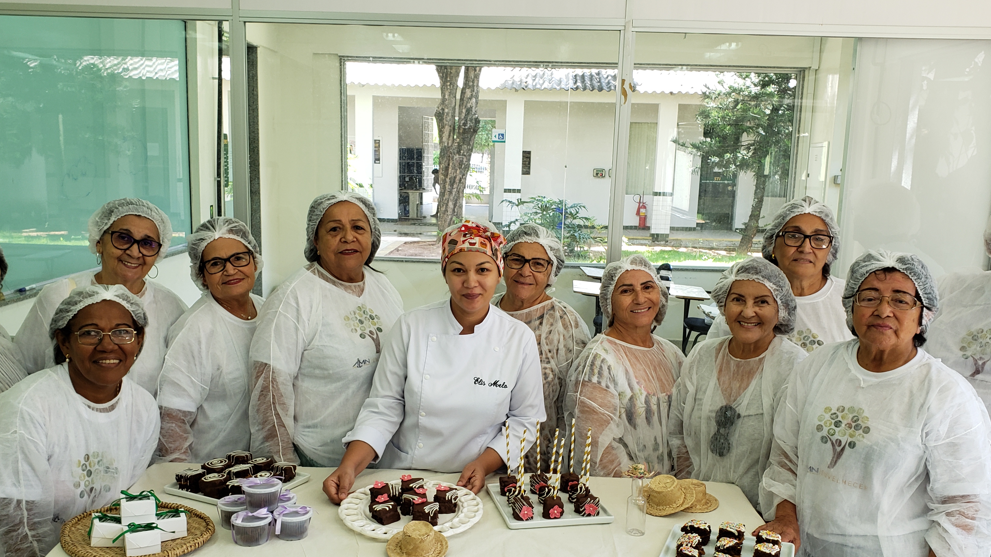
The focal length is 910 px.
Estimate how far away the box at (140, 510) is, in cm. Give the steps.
Endpoints: (120, 510), (156, 510)
Physical size ≈ 8.1 cm
Size in pixels = 156 - 120 = 36 px
Depth = focal length × physical size / size in pixels = 910 × 8.1 / 36 = 204.8 cm
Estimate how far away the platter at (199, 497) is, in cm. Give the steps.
Endpoints: (164, 492), (309, 479)
Physical size ≈ 38.9 cm
Size in pixels = √((309 - 164)² + (492 - 479)²) = 146 px
Depth = focal length × physical size / size in pixels = 910 × 38.9 / 146 = 242.5 cm
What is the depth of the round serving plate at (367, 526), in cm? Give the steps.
Endpoints: (337, 511), (482, 515)
Physical size ≈ 34.3 cm
Size in pixels = √((482 - 337)² + (515 - 511)²) = 145 px
Depth = focal length × physical size / size in pixels = 910 × 34.3 / 145 = 215.3 cm
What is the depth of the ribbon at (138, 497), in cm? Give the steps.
Endpoints: (120, 490), (160, 504)
Physical size ≈ 9.0 cm
Size in pixels = √((160 - 120)² + (504 - 490)²) = 42 px
Depth = focal length × physical size / size in pixels = 910 × 9.0 / 42 = 195.0 cm
